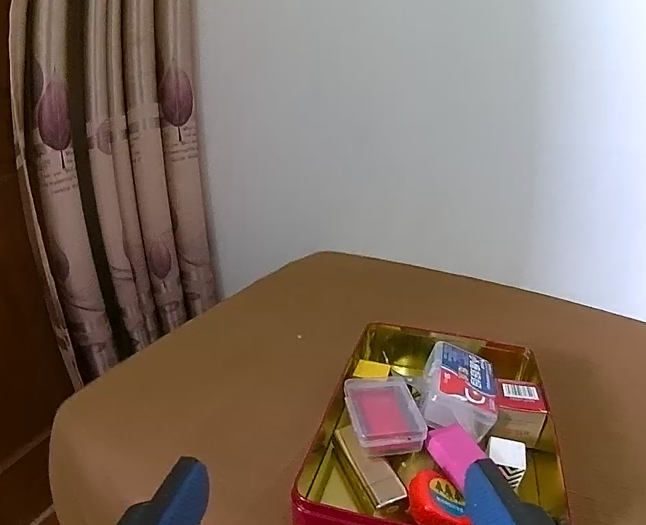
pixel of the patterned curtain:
<116, 156>
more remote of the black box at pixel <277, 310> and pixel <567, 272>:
Not found.
